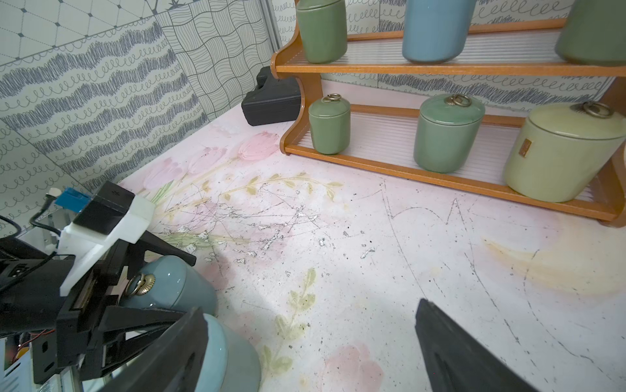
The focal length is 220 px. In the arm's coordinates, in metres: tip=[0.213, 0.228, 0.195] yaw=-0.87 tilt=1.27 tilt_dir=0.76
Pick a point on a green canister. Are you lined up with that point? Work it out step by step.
Green canister: pixel (451, 115)
Going straight down, the gripper lands at: (341, 385)
Gap right in the image ≈ 0.177 m
Gap up in the image ≈ 0.246 m
Image right, in the arm's axes = (cos(yaw), sin(yaw)) = (cos(-0.87), sin(-0.87)) = (0.645, -0.764)
Image up, in the arm's axes = (-sin(yaw), cos(yaw)) = (0.764, 0.645)
Move = gap right × image right + gap up × image up = 0.177 × (0.645, -0.764) + 0.246 × (0.764, 0.645) = (0.302, 0.023) m
New position = tip + move = (0.213, 0.228) + (0.302, 0.023) = (0.515, 0.251) m
Length of the move = √(0.302² + 0.023²) = 0.303 m
Lined up (within 0.02 m)? 0.303 ≥ 0.02, so no
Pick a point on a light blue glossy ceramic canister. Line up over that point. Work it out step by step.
Light blue glossy ceramic canister: pixel (438, 21)
Going straight down, the gripper lands at: (341, 385)
Gap right in the image ≈ 0.151 m
Gap up in the image ≈ 0.272 m
Image right, in the arm's axes = (cos(yaw), sin(yaw)) = (cos(-0.87), sin(-0.87)) = (0.645, -0.764)
Image up, in the arm's axes = (-sin(yaw), cos(yaw)) = (0.764, 0.645)
Move = gap right × image right + gap up × image up = 0.151 × (0.645, -0.764) + 0.272 × (0.764, 0.645) = (0.305, 0.060) m
New position = tip + move = (0.213, 0.228) + (0.305, 0.060) = (0.518, 0.288) m
Length of the move = √(0.305² + 0.060²) = 0.311 m
Lined up already (within 0.02 m)? 0.311 ≥ 0.02, so no
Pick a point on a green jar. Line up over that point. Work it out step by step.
Green jar: pixel (320, 15)
Going straight down, the gripper lands at: (341, 385)
Gap right in the image ≈ 0.020 m, ignoring height (the point only appears left of the landing spot because of the viewpoint)
Gap up in the image ≈ 0.357 m
Image right, in the arm's axes = (cos(yaw), sin(yaw)) = (cos(-0.87), sin(-0.87)) = (0.645, -0.764)
Image up, in the arm's axes = (-sin(yaw), cos(yaw)) = (0.764, 0.645)
Move = gap right × image right + gap up × image up = 0.020 × (0.645, -0.764) + 0.357 × (0.764, 0.645) = (0.286, 0.215) m
New position = tip + move = (0.213, 0.228) + (0.286, 0.215) = (0.499, 0.443) m
Length of the move = √(0.286² + 0.215²) = 0.358 m
Lined up already (within 0.02 m)? 0.358 ≥ 0.02, so no
